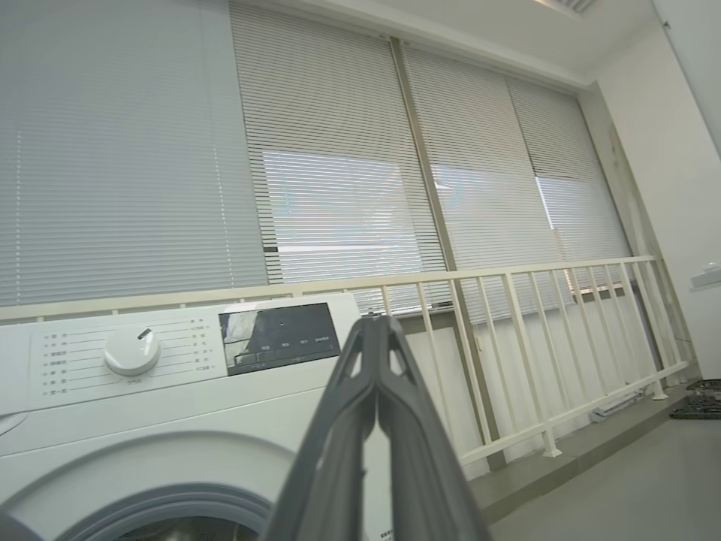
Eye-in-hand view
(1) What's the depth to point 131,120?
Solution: Approximately 133.7cm.
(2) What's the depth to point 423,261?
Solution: Approximately 164.2cm.
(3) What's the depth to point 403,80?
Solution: Approximately 190.9cm.
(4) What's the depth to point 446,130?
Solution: Approximately 193.2cm.
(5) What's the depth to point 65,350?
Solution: Approximately 40.5cm.
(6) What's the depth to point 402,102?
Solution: Approximately 186.9cm.
